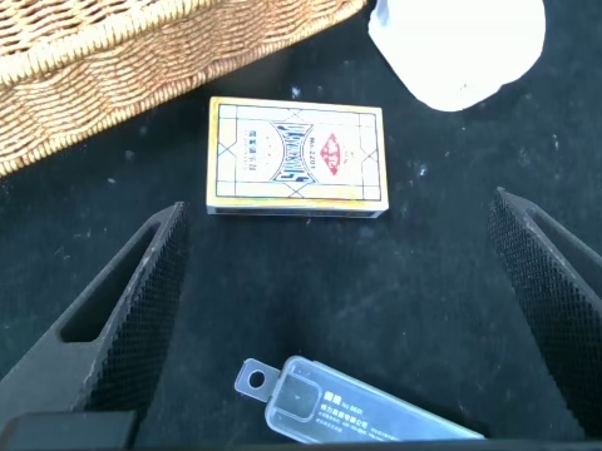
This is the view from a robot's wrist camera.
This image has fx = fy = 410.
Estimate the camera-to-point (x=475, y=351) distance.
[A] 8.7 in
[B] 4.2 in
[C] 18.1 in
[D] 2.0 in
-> A
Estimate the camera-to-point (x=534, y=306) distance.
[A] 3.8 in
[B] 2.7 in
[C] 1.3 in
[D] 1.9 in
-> A
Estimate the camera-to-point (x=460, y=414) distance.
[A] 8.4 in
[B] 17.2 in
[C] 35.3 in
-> A
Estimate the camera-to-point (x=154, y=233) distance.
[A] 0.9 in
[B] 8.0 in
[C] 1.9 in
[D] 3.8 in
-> D
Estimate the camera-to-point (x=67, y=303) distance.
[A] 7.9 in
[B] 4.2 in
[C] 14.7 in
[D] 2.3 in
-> A
